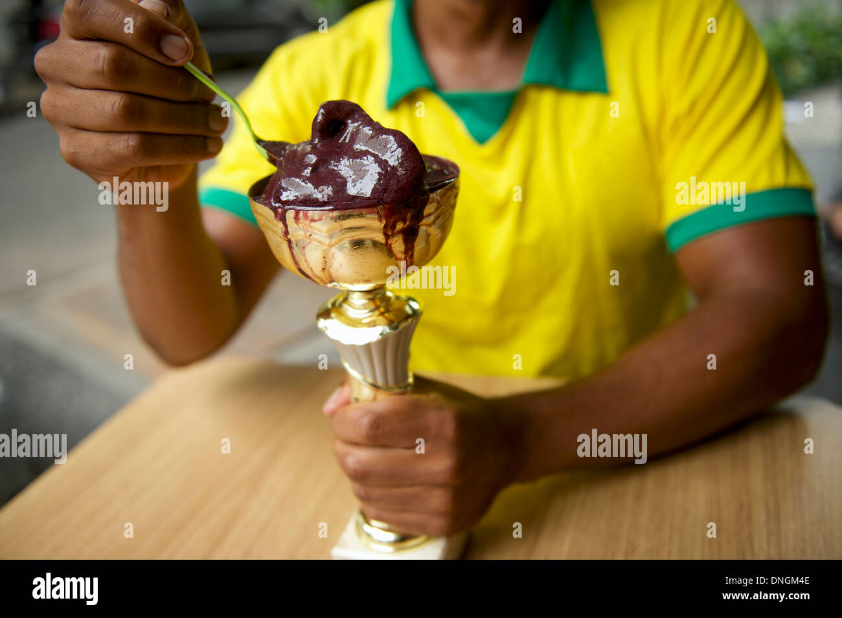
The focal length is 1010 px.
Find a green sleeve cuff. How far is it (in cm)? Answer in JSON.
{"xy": [741, 215], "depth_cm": 83.8}
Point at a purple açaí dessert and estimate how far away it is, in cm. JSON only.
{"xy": [356, 174], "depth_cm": 56.0}
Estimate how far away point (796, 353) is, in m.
0.798
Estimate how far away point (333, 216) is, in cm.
54.7
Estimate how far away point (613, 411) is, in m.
0.753
